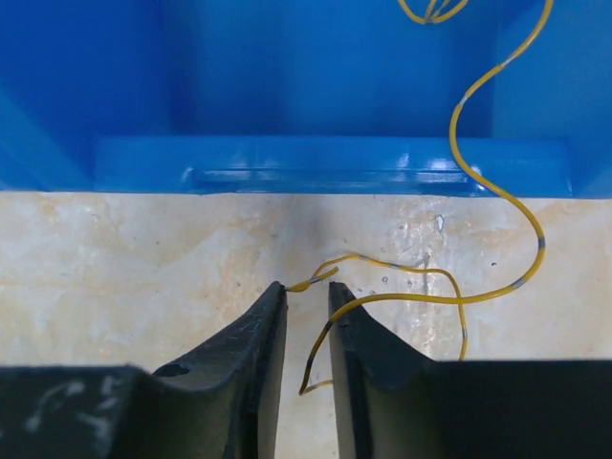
For this image, determine the depth of the point at (146, 48). Tell me briefly.
The point at (146, 48) lies at roughly 5.6 inches from the camera.
Check whether the point at (109, 423) lies at a greater depth than the point at (397, 19). Answer yes or no.
No
Distance from the point at (146, 48) to the point at (109, 423)? Tell me briefly.
The point at (146, 48) lies at a distance from the point at (109, 423) of about 5.5 inches.
